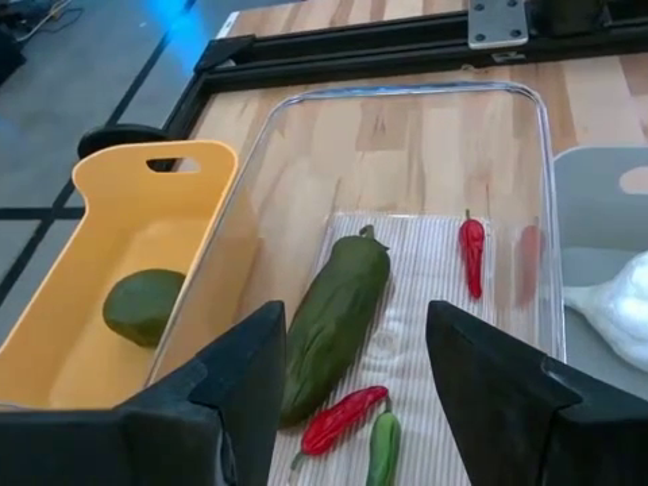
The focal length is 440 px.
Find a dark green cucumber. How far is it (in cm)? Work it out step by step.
Location: (339, 324)
Edges: (281, 424), (374, 237)
Size in pixels = sqrt((374 - 281)^2 + (424 - 237)^2) = 209 px
True size ≈ 12.4 cm
Distance = focal length * true size / size in pixels = 440 * 12.4 / 209 = 26.1 cm
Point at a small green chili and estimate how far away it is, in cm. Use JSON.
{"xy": [382, 446], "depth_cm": 22.5}
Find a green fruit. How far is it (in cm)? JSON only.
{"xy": [143, 304], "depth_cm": 28.3}
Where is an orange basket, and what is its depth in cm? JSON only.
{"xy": [111, 176], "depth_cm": 33.9}
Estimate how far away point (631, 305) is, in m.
0.202
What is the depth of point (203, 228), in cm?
36.1
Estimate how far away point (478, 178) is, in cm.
33.0
